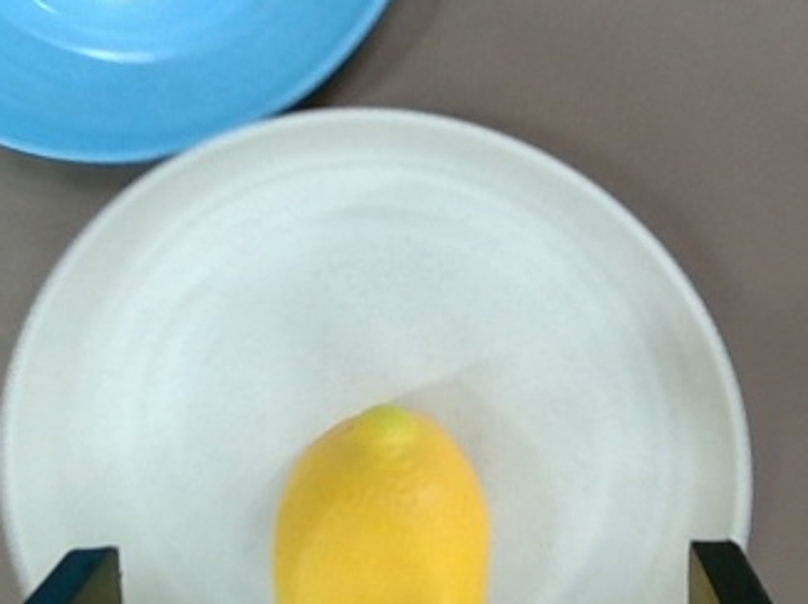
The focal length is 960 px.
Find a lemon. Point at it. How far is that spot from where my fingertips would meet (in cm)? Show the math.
Where the fingertips would meet: pixel (406, 560), depth ≈ 16.4 cm
Lemon: pixel (382, 518), depth ≈ 25.8 cm
Ahead = object depth − fingertip depth = 25.8 − 16.4 = 9.4 cm
Right of the fingertips ≈ -1.3 cm
Down from the fingertips ≈ 2.3 cm
Straight-line distance = √(ahead² + right² + down²) = √(9.4² + (-1.3)² + 2.3²) = 9.8 cm
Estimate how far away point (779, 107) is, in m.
0.294
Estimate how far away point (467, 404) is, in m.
0.295
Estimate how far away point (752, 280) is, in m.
0.301
